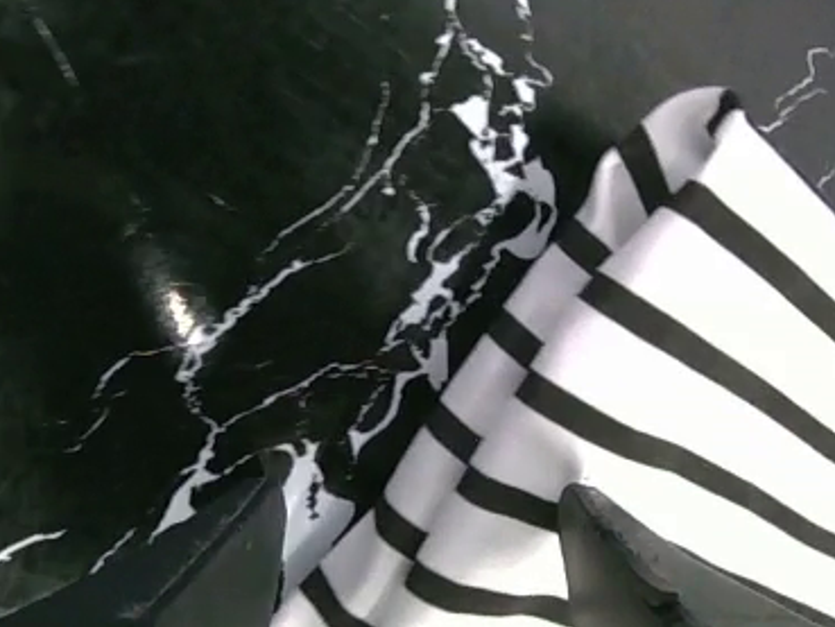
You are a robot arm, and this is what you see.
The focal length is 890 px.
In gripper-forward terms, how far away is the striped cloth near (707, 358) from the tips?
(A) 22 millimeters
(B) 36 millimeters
A

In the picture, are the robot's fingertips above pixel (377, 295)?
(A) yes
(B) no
B

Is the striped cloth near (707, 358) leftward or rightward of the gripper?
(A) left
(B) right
B

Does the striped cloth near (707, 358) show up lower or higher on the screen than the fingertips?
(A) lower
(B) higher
B

